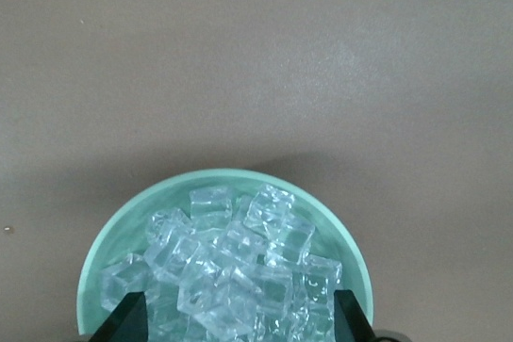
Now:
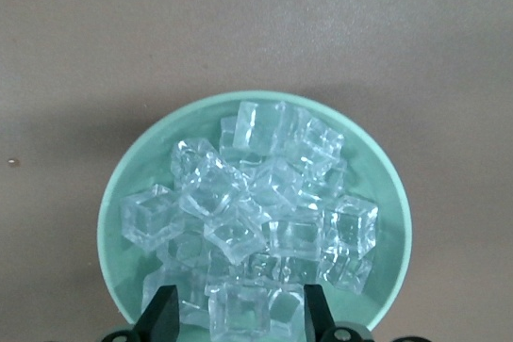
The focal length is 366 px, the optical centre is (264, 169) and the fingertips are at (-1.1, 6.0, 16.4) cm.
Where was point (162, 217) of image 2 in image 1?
[139, 284]
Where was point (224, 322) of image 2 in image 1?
out of view
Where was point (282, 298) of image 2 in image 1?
out of view
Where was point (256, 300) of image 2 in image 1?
out of view
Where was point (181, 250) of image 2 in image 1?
[158, 314]
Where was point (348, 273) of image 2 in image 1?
[320, 332]
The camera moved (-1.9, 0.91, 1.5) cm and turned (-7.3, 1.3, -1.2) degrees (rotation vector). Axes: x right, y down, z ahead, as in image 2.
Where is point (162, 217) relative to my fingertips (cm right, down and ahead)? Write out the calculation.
In image 1: (139, 284)
Lens distortion: small
Without the rotation = (139, 284) rotated by (7.3, -1.3, 1.2) degrees = (132, 233)
Shift in x = 132 − 162 = -30 px
Pixels from centre = 132 − 264 = -132 px
Depth = (focal length × move right − pixels from centre × move ahead) ÷ shift = (366 × (-1.9) − (-132) × 1.5) ÷ (-30) = (-695.4 − (-198)) ÷ (-30) = -497.4 ÷ (-30) = 16.6 cm
Right of the camera = (x − centre x) × depth ÷ focal length = (162 − 264) × 16.6 ÷ 366 = -4.6 cm
Down from the camera = (y − centre y) × depth ÷ focal length = (217 − 169) × 16.6 ÷ 366 = 2.2 cm
From the fingertips = (right, down, depth) − fingertips = (-4.6, 2.2, 16.6) − (-1.1, 6.0, 16.4) = (-3.5, -3.8, 0.2) cm
Between the fingers? no
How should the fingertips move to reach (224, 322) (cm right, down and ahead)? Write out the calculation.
In image 1: out of view, so can't triangulate
Depth ≈ 17.6 cm
Right of the camera = (x − centre x) × depth ÷ focal length = (224 − 264) × 17.6 ÷ 366 = -1.9 cm
Down from the camera = (y − centre y) × depth ÷ focal length = (322 − 169) × 17.6 ÷ 366 = 7.4 cm
From the fingertips = (right, down, depth) − fingertips = (-1.9, 7.4, 17.6) − (-1.1, 6.0, 16.4) = (-0.8, 1.4, 1.2) cm
Between the fingers? maybe
